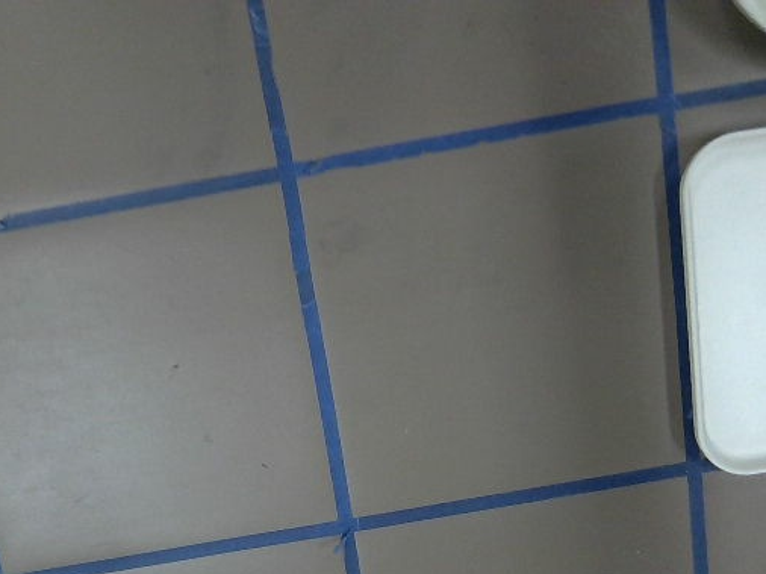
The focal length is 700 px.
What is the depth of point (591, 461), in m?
0.475
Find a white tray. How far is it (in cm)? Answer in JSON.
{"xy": [739, 180], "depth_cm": 44.1}
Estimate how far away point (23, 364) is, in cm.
46.1
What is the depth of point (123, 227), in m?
0.446
